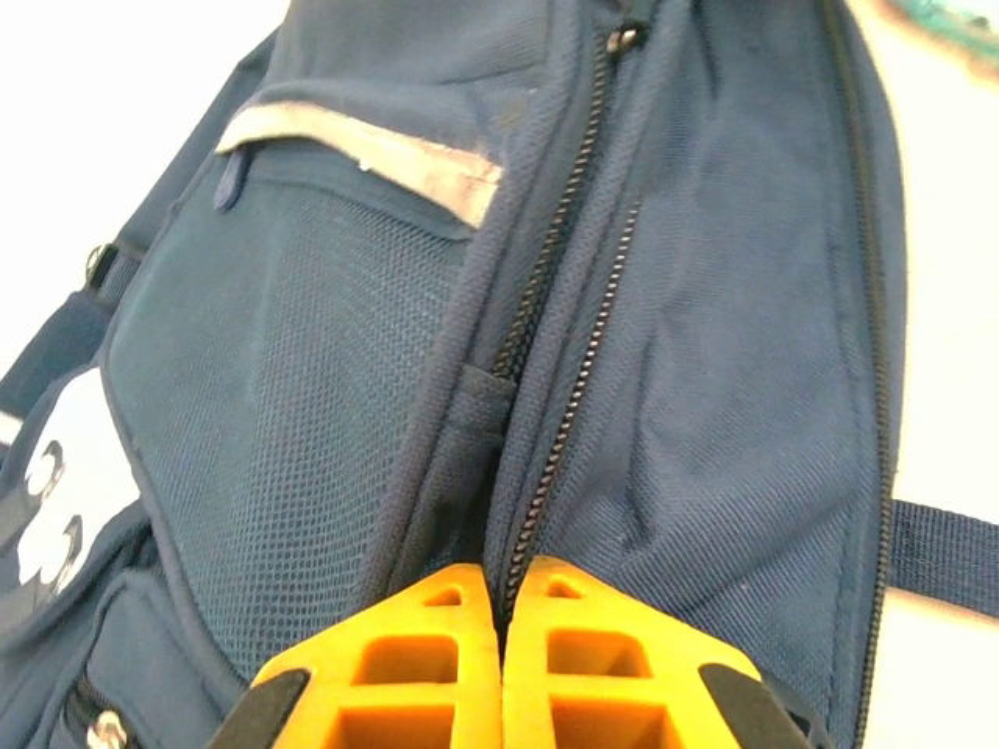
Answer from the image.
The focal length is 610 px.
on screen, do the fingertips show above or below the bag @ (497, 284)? Below.
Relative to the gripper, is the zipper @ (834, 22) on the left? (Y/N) N.
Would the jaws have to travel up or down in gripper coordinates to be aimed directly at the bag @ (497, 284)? Up.
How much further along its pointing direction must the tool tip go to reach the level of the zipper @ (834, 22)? 10.1 cm.
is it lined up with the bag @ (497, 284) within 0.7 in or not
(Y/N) N.
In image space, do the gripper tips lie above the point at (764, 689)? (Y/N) Y.
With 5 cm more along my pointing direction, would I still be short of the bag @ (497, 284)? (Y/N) N.
